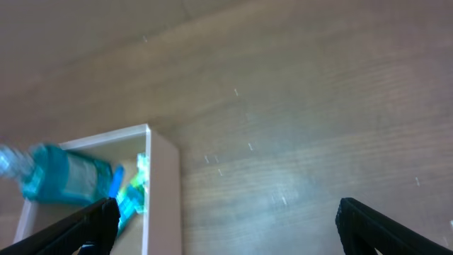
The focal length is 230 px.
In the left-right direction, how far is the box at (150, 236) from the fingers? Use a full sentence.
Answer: In the left-right direction, the box at (150, 236) is displaced from the claw by 0.085 meters left.
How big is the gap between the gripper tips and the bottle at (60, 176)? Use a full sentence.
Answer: Distance from the claw tips to the bottle at (60, 176) is estimated at 0.314 meters.
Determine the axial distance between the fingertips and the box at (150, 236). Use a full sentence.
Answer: The remaining forward travel before the fingers are even with the box at (150, 236) is 0.113 meters.
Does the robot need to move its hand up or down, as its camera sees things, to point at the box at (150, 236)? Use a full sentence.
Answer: To aim directly at the box at (150, 236), the end effector must shift, in its own camera frame, down.
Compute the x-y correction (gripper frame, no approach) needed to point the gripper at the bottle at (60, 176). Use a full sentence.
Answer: The alignment correction needed for the bottle at (60, 176) in the gripper frame is 0.226 meters left and 0.121 meters down.
